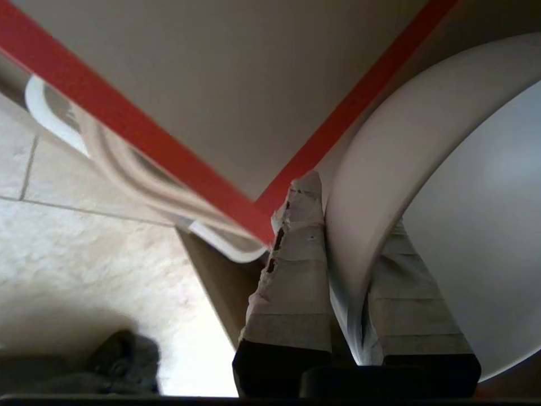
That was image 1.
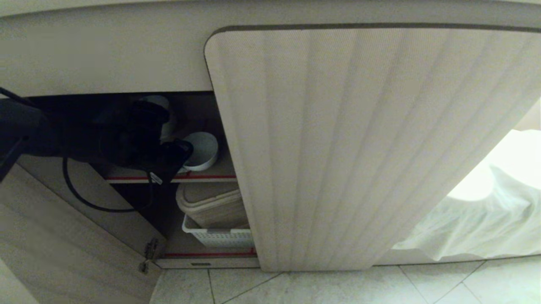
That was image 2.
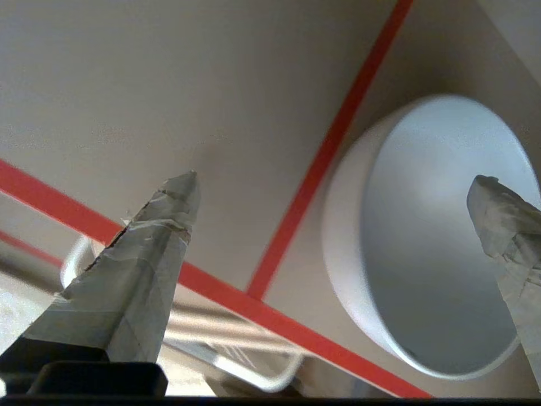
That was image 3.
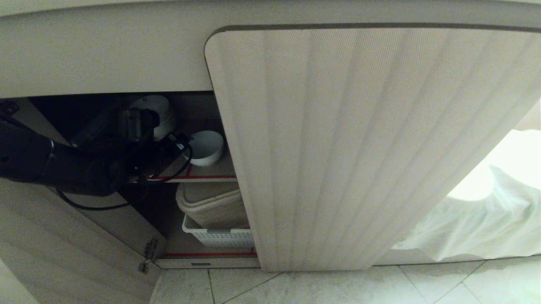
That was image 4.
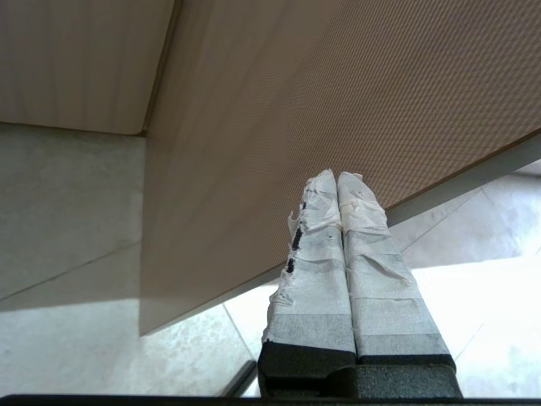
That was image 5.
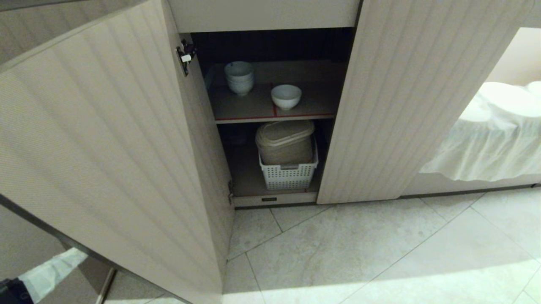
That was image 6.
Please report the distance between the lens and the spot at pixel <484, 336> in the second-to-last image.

1055 mm

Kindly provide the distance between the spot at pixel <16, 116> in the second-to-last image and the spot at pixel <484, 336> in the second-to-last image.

1292 mm

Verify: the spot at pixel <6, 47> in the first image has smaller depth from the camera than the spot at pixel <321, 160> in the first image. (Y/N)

Y

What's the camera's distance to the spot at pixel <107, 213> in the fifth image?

754 mm

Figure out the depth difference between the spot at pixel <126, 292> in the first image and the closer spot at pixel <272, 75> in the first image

553 mm

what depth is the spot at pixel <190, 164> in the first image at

120 mm

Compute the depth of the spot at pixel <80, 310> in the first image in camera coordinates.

649 mm

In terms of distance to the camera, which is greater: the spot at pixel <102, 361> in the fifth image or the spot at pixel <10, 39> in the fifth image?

the spot at pixel <102, 361> in the fifth image

